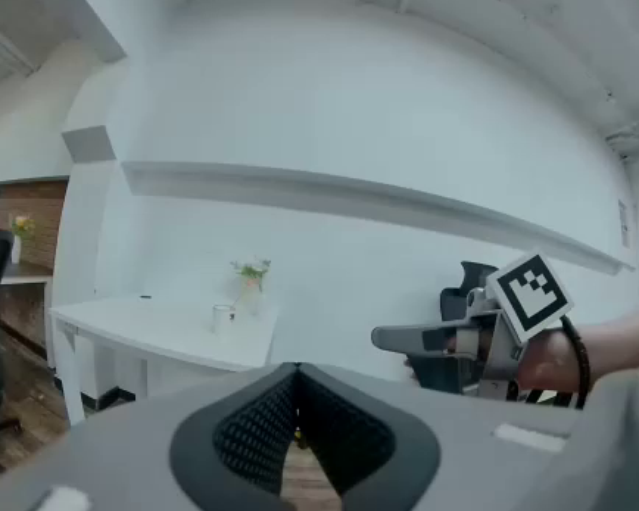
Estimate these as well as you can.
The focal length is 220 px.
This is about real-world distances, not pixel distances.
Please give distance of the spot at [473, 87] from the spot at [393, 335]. about 72.0 inches
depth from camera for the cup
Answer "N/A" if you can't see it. about 27.1 inches
